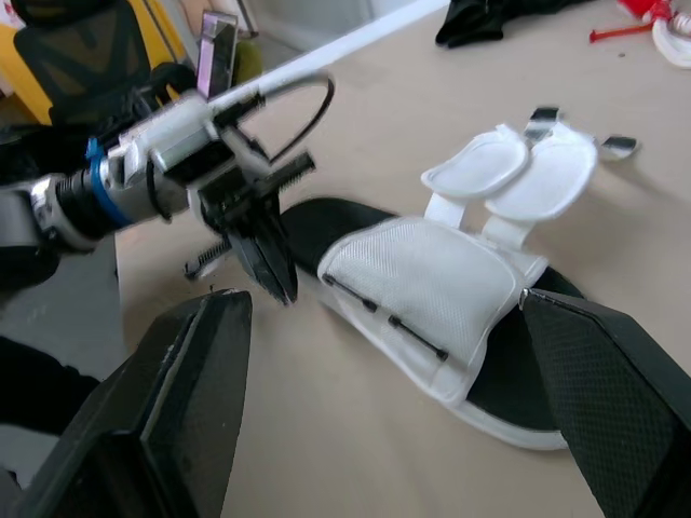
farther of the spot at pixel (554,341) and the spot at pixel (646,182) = spot at pixel (646,182)
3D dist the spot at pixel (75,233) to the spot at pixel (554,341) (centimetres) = 36.2
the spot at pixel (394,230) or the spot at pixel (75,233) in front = spot at pixel (394,230)
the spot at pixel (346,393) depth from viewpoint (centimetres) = 23.7
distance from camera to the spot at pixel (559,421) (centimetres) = 8.6
